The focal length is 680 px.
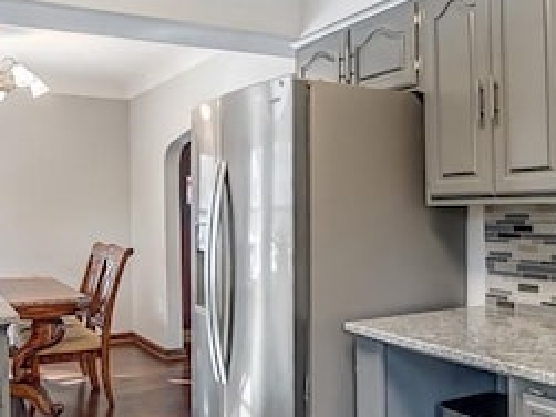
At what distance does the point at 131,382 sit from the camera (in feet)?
17.5

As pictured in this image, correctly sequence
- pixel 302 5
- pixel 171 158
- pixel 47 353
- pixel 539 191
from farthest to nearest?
pixel 171 158 → pixel 47 353 → pixel 302 5 → pixel 539 191

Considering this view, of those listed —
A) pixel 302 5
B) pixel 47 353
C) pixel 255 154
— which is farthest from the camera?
pixel 47 353

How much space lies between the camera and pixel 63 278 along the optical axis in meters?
6.69

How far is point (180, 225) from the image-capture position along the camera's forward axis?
6.16m

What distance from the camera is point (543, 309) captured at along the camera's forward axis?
2382 mm

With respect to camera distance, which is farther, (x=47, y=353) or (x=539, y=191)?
(x=47, y=353)

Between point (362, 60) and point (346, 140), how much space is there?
2.10ft

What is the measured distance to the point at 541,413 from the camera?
1.59m

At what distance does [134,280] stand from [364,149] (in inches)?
192

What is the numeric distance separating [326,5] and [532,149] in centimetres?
141

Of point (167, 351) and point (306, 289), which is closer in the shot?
point (306, 289)

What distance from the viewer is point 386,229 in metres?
2.50

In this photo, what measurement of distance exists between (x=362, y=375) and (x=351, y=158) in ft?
2.51

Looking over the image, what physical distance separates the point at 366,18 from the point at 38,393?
10.4ft

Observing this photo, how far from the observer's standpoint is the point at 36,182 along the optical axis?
260 inches

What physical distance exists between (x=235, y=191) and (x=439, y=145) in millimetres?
806

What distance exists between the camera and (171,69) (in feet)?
19.2

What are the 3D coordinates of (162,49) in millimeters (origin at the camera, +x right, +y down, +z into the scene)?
(-869, -1225, 5323)

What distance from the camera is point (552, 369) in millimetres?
1592

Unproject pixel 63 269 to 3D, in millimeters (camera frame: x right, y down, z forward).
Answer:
(-2025, 580, 6692)

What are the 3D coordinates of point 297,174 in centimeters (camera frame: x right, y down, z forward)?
(8, -12, 234)
